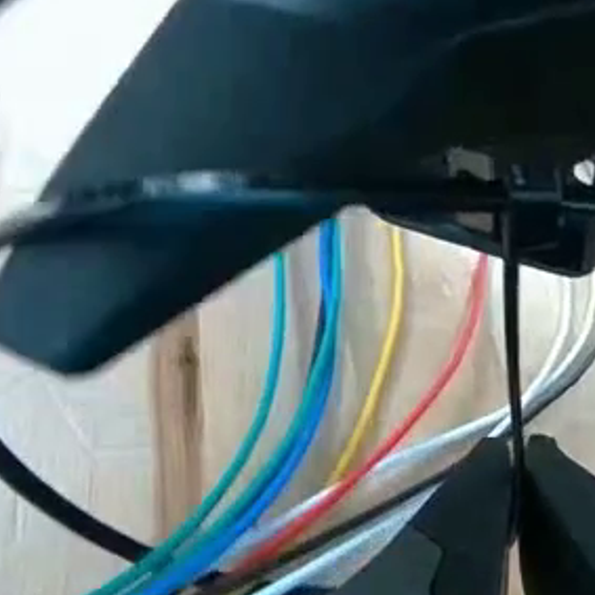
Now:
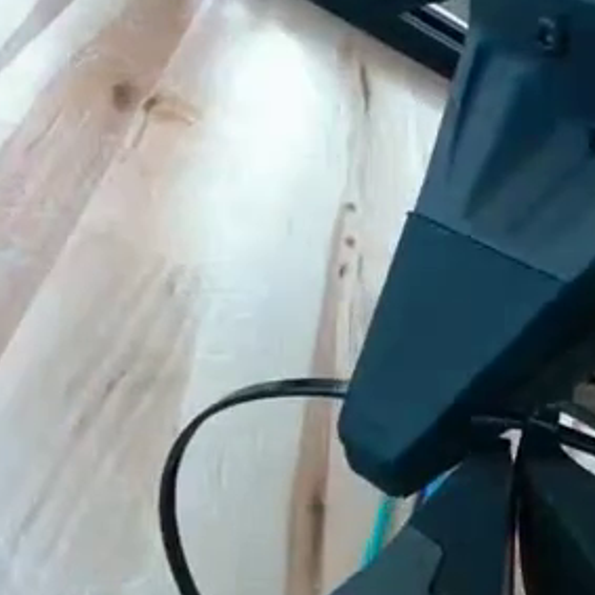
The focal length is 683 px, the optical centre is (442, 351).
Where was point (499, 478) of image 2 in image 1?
on the gripper
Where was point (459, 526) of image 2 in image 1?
on the gripper
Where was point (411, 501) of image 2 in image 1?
[306, 339]
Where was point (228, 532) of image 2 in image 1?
[71, 402]
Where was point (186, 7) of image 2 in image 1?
out of view
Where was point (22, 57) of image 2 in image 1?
out of view
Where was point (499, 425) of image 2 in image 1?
moved
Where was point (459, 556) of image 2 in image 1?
on the gripper
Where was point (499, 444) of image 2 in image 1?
on the gripper
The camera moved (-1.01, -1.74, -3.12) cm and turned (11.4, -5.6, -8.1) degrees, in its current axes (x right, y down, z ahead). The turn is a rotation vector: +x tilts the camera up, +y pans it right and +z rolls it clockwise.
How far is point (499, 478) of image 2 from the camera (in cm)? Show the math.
Match in image 1: it moves with the camera, so can't triangulate
Estimated depth: about 8.9 cm
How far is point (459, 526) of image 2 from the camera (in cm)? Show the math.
Match in image 1: it moves with the camera, so can't triangulate
Estimated depth: about 7.4 cm
